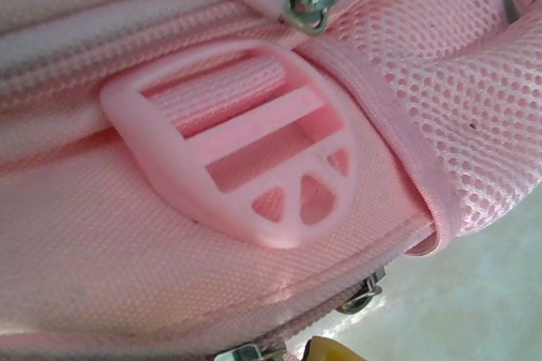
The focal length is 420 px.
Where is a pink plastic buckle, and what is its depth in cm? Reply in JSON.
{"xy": [286, 204], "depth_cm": 7.4}
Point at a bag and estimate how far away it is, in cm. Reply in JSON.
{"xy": [179, 170], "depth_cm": 6.7}
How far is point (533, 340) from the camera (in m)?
0.186
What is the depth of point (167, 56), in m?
0.071
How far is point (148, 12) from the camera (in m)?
0.067
